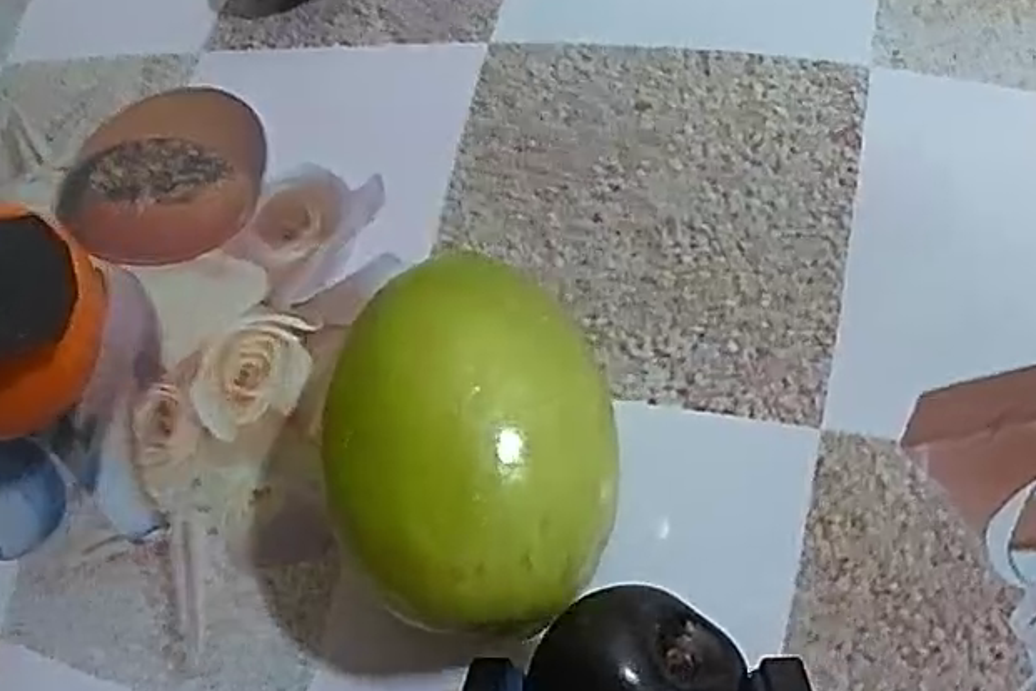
Query: Confirm or deny: the green fruit at (466, 404) is wider than 20 mm. Return a boolean.
Result: True
Query: How far away does the green fruit at (466, 404) sit from the point where this was shot, in millimetres?
Result: In camera coordinates, the green fruit at (466, 404) has a depth of 115 mm.
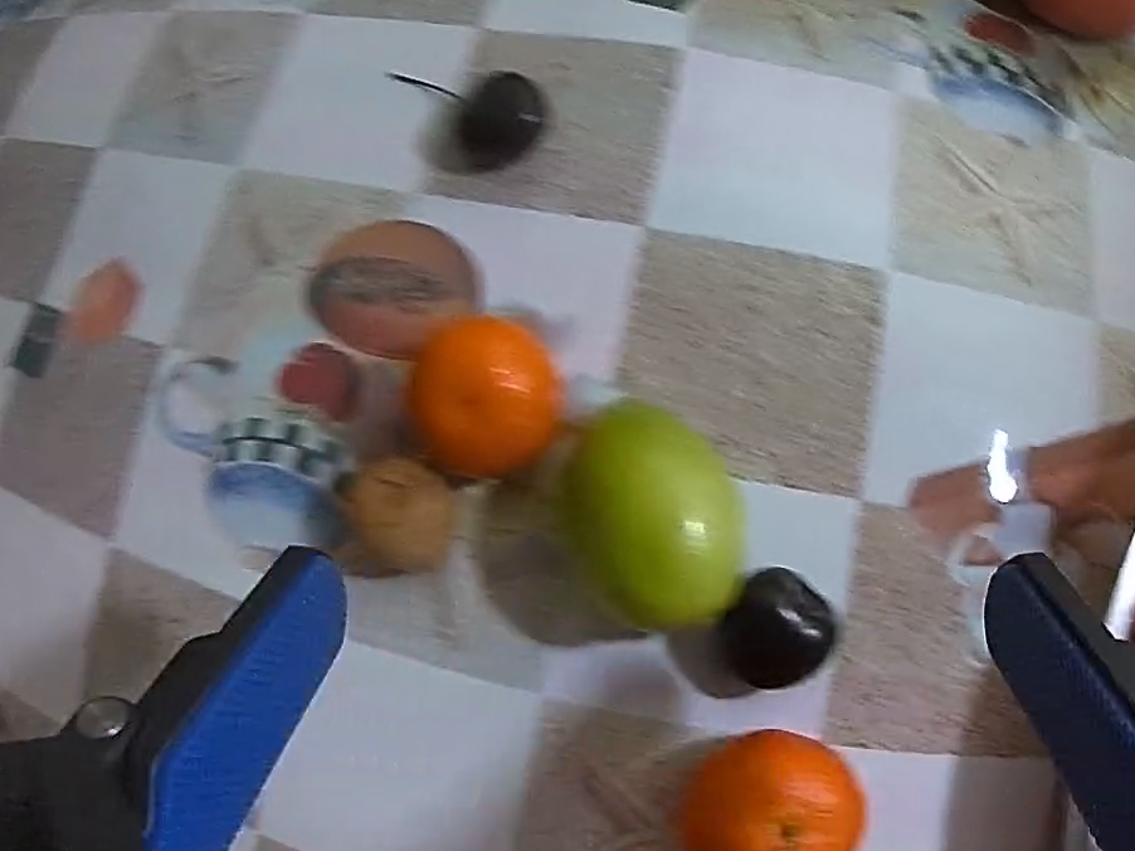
Query: How far away does the green fruit at (648, 499) sit from the point where this was shot, in millimetres?
Result: In camera coordinates, the green fruit at (648, 499) has a depth of 147 mm.
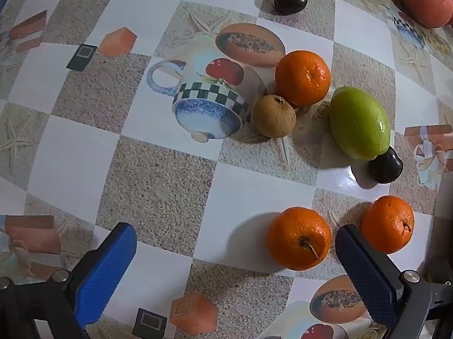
Query: How far away does the kiwi at (273, 113) sit from the point where this was shot, in millimetres?
Result: In camera coordinates, the kiwi at (273, 113) has a depth of 133 mm.
